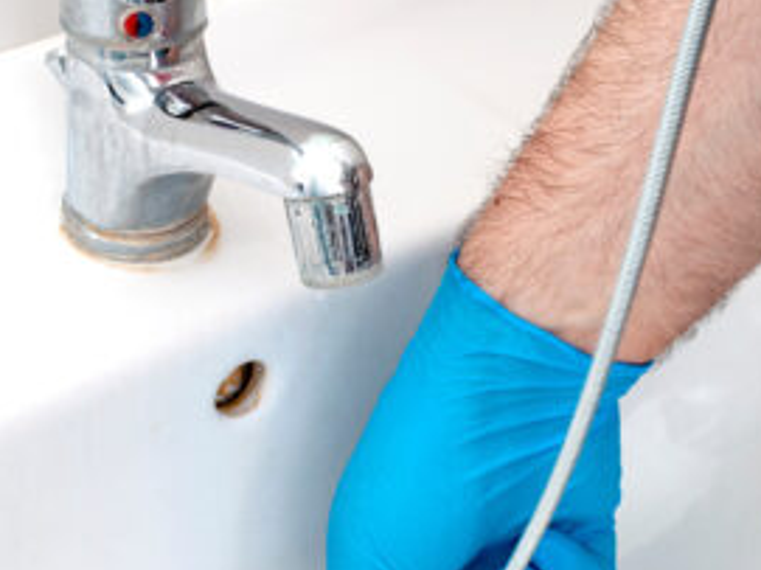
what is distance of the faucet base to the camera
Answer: 0.798 m.
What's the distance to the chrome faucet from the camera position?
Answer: 0.743 m.
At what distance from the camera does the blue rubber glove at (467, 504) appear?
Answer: 0.824 m.
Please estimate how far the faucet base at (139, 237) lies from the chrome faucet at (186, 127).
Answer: 0.067 m.
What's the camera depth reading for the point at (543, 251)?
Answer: 0.797 m.
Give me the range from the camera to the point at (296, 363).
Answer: 0.821 m.
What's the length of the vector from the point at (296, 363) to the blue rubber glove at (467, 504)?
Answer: 0.078 m.
